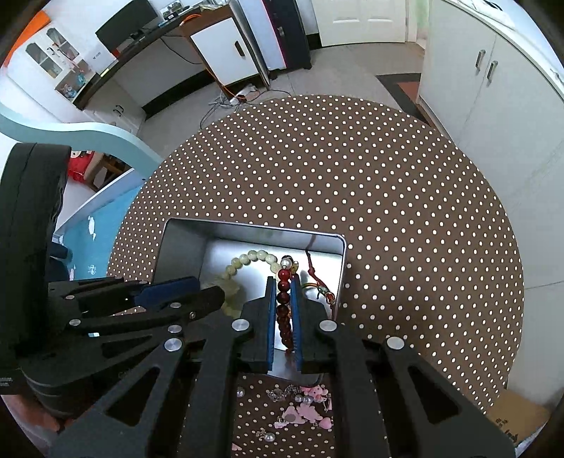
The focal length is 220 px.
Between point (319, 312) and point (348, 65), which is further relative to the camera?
point (348, 65)

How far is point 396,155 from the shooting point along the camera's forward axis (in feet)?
0.65

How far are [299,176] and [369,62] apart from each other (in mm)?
1664

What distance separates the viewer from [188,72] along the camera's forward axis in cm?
139.2

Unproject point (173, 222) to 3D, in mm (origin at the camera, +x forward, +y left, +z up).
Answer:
(172, 94, 6)

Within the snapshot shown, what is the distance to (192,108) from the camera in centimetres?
144.7

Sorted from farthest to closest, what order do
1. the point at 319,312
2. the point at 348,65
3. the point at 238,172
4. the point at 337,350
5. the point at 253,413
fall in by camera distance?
the point at 348,65, the point at 238,172, the point at 253,413, the point at 319,312, the point at 337,350

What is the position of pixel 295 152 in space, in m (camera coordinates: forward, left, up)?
(0.229, -0.015, 0.086)

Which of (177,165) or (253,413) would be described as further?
(177,165)

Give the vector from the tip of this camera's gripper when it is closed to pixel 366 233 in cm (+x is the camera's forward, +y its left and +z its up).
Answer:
(5.5, -7.4, 3.3)

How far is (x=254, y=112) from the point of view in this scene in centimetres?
26.8

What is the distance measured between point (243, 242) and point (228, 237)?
15 millimetres

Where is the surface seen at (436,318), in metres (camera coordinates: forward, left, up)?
(0.144, -0.136, -0.078)

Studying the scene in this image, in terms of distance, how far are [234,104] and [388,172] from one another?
1.42 m

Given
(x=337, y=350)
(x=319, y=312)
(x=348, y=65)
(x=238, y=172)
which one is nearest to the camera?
(x=337, y=350)

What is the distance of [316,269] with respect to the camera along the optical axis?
18.6 centimetres

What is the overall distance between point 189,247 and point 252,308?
0.421 ft

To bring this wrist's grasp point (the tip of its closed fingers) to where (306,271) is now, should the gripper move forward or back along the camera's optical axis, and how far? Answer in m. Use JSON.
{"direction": "forward", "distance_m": 0.058}

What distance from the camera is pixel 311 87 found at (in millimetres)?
1198

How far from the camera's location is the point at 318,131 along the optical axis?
230 mm

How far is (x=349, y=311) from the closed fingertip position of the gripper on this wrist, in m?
0.08

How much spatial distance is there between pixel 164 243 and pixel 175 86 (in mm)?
2060

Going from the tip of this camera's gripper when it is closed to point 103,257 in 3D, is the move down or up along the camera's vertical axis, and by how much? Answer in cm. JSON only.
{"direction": "down", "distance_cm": 7.1}

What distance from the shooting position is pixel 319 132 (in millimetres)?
229

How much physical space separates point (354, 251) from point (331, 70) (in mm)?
1584

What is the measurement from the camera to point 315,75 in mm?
1230

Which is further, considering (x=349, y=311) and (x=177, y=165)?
(x=177, y=165)
